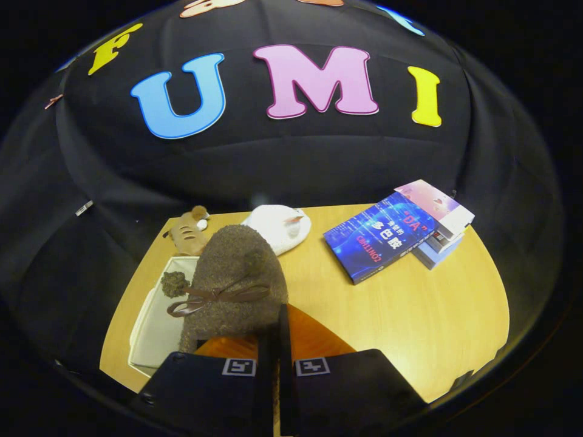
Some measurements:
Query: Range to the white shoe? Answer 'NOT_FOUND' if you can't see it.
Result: roughly 45 centimeters
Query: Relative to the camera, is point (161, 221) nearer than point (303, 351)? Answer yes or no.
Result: no
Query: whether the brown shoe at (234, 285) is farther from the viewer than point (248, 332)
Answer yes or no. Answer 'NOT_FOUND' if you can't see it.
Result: yes
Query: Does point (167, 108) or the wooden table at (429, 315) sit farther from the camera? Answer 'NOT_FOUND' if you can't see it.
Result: point (167, 108)
